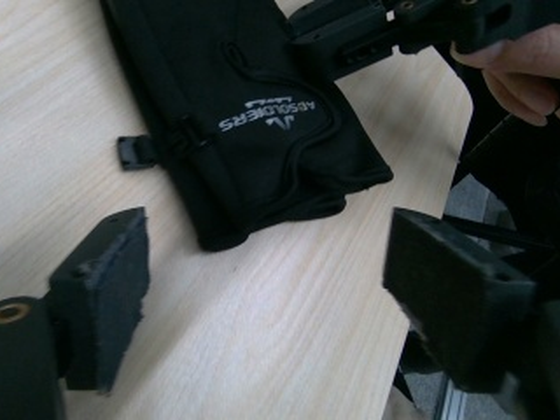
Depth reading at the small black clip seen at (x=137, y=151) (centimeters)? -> 14.8 cm
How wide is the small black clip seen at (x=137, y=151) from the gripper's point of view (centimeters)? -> 1.3 cm
